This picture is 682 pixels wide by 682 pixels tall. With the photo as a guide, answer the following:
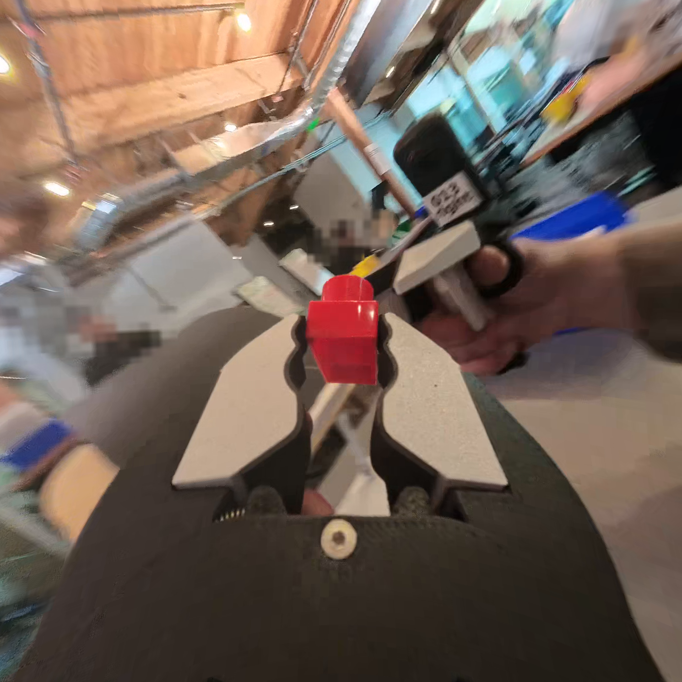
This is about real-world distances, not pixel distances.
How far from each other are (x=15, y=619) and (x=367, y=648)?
5.37m

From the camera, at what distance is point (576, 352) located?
0.36 meters

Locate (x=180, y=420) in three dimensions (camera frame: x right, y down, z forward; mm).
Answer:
(-42, 21, 75)

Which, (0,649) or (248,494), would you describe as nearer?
(248,494)

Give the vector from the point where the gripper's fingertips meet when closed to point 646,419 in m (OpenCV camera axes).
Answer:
(0.274, 0.081, 0.114)

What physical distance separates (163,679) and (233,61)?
4.82 metres

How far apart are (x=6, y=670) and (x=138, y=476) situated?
5.10 metres

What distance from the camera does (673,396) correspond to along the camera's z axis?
25.7 centimetres

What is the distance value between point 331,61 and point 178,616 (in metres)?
4.66

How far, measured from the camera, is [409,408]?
0.259 ft

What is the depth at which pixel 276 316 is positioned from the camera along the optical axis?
18.73 inches

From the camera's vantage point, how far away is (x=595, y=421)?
0.940 feet

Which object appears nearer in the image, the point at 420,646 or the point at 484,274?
the point at 420,646

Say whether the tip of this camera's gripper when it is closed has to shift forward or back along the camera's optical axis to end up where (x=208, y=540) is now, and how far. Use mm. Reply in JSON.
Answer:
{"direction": "back", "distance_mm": 94}

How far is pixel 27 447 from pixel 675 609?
170.5 cm

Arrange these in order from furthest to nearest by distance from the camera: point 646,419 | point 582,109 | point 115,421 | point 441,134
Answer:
point 582,109
point 115,421
point 646,419
point 441,134

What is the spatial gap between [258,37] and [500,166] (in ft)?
12.45

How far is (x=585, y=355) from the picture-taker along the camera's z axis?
352 millimetres

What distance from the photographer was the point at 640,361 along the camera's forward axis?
0.30 metres

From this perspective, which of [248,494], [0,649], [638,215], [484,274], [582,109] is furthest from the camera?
[0,649]

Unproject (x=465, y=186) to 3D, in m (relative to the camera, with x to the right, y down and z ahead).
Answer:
(0.097, -0.120, 0.222)

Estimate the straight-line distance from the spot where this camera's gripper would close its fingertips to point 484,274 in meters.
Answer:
0.09

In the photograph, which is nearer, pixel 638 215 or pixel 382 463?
pixel 382 463

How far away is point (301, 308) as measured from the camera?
5.385 feet

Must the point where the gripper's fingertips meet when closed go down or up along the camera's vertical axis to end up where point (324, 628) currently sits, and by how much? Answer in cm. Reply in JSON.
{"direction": "down", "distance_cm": 5.0}

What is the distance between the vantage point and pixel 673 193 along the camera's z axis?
0.48 meters

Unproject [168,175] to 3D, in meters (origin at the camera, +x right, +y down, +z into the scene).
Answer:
(-1.770, -1.693, 2.930)
